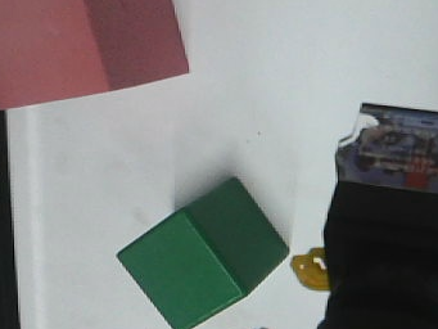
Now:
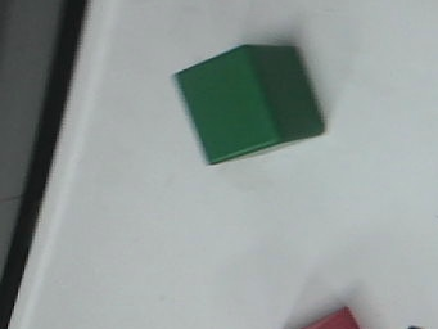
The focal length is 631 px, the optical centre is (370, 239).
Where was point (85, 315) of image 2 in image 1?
out of view
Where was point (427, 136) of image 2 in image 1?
hidden
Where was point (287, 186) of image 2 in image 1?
[269, 312]
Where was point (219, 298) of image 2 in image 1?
out of view
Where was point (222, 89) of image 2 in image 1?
[173, 256]
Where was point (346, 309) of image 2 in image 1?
out of view
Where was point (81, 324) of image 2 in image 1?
out of view
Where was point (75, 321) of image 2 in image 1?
out of view
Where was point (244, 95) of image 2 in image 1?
[198, 257]
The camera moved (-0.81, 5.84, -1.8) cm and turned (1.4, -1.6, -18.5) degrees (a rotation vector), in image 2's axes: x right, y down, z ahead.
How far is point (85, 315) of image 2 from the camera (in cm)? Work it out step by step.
Match in image 1: out of view, so can't triangulate
Depth ≈ 45.0 cm
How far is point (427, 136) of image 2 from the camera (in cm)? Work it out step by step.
Match in image 1: hidden, so can't triangulate
Depth ≈ 31.1 cm
